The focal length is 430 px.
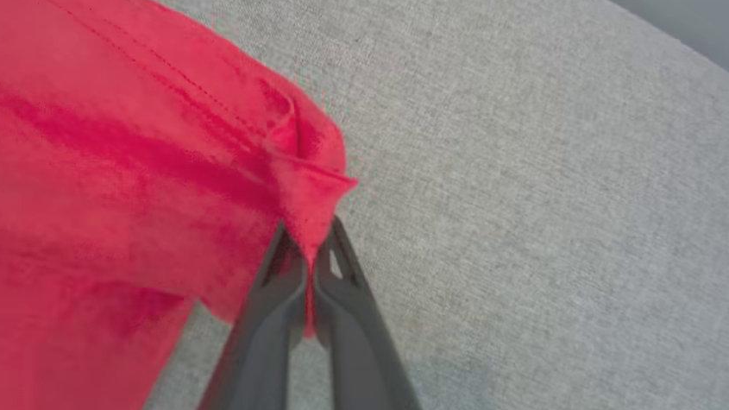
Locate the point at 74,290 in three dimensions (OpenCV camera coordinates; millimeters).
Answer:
(-89, 27, 119)

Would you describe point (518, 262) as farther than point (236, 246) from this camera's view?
Yes

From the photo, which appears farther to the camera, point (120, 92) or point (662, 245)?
point (662, 245)

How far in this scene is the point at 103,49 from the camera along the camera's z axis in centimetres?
12.3

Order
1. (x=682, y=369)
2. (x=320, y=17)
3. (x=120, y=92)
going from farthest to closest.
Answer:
(x=682, y=369) → (x=320, y=17) → (x=120, y=92)

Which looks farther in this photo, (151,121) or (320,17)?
(320,17)

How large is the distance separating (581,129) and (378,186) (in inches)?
3.61

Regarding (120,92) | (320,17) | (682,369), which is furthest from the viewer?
(682,369)

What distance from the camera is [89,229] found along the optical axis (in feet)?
0.391

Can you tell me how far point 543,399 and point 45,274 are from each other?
0.177 m

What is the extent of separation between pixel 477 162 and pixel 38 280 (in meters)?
0.157

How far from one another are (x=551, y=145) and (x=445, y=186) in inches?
1.97

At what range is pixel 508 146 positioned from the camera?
176mm

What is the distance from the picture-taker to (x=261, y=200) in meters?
0.133

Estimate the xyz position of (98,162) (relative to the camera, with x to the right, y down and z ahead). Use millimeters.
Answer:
(-83, -13, 122)

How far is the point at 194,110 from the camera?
0.424 feet

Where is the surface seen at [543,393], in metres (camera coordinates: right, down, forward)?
(0.064, 0.069, 0.170)

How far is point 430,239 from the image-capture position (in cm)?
16.1

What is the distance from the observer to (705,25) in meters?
0.391

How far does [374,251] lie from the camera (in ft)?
0.507

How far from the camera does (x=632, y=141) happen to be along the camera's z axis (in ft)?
0.643

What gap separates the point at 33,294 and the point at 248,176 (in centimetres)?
7.6

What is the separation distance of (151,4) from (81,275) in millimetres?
91
